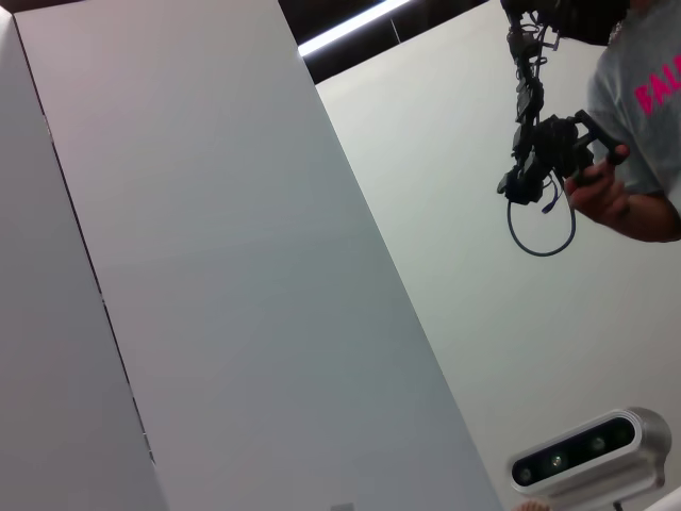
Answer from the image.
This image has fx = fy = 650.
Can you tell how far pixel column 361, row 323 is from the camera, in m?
1.002 meters

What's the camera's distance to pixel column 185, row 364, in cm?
94.8 centimeters

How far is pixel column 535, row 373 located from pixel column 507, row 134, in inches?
31.2 inches

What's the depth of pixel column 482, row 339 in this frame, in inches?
79.8 inches

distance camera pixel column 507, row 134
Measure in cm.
217.9 centimeters

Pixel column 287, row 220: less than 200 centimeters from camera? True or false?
True

